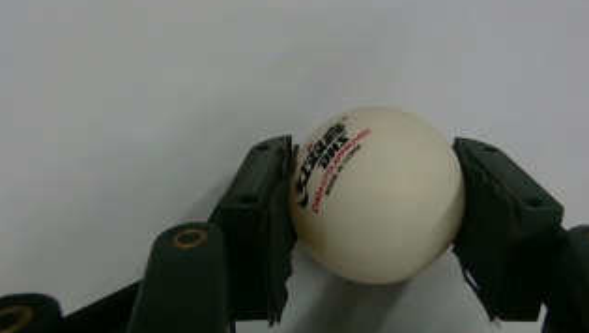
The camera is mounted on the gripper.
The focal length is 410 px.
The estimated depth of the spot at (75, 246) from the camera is 12 centimetres.
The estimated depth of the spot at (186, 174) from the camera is 12 centimetres.
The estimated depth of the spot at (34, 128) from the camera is 13 centimetres.
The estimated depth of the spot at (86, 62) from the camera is 14 centimetres.
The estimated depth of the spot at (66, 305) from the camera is 11 centimetres.
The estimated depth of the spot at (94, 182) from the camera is 13 centimetres.
